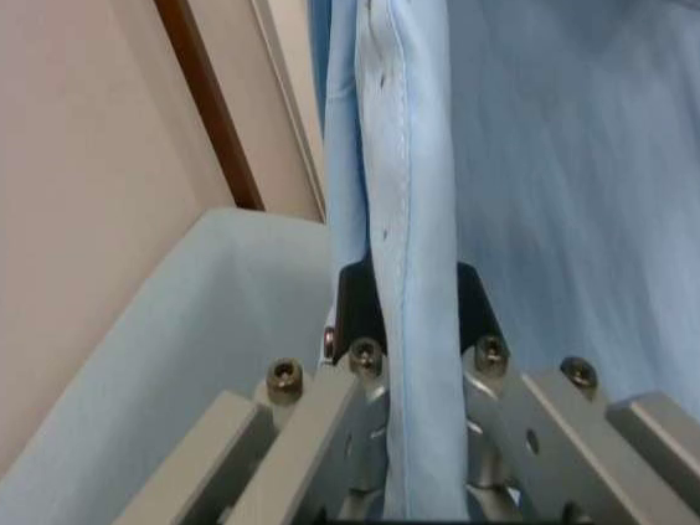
When you look at this picture and think about how far things are from the camera, which would you say is nearer, the point at x=0, y=283 or the point at x=237, y=358? Answer: The point at x=0, y=283
Checking: how far is the point at x=103, y=35 from my camera right now? Answer: Approximately 24.3 inches
How far does the camera sit from the point at x=24, y=478? Answer: Approximately 17.0 inches
the depth at the point at x=220, y=256? Answer: Approximately 25.6 inches
Please verify whether the lens is less than 90 inches from the point at x=257, y=147. Answer: Yes
Camera distance of the point at x=230, y=355? Answer: Approximately 24.7 inches
